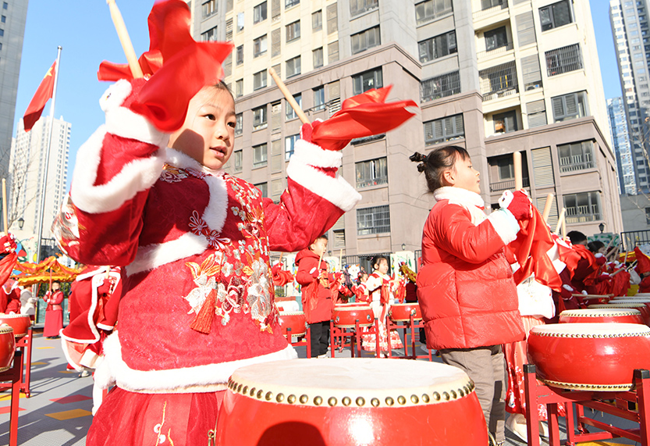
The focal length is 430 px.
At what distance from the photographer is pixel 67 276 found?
1147cm

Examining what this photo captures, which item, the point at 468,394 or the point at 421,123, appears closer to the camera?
the point at 468,394

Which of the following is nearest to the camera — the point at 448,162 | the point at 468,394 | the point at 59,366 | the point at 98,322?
the point at 468,394

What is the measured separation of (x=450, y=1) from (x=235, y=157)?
50.3 feet

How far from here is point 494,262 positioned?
7.93 feet

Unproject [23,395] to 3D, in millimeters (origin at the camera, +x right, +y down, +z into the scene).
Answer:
(-3612, 2063, 5210)

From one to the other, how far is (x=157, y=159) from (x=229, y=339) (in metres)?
0.57

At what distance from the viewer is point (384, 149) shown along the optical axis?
21049mm

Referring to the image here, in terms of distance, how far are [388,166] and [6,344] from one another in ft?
62.0

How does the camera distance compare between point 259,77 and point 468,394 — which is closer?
point 468,394

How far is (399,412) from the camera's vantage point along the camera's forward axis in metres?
0.80

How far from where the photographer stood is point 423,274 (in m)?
2.58

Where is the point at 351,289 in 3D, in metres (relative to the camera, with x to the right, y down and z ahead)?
(0.80, 2.00, 12.93)

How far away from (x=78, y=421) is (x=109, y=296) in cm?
246

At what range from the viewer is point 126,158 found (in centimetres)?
91

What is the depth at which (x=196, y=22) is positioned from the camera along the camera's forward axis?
98.6 feet

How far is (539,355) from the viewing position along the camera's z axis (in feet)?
8.24

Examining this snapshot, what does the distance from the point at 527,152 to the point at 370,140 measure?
303 inches

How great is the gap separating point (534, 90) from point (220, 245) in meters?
23.4

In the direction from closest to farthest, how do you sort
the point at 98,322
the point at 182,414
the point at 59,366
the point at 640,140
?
the point at 182,414
the point at 98,322
the point at 59,366
the point at 640,140

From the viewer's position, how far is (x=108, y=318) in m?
2.16

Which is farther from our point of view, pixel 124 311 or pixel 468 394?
pixel 124 311

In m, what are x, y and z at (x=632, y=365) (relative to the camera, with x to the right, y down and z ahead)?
(1.62, 0.75, 2.25)
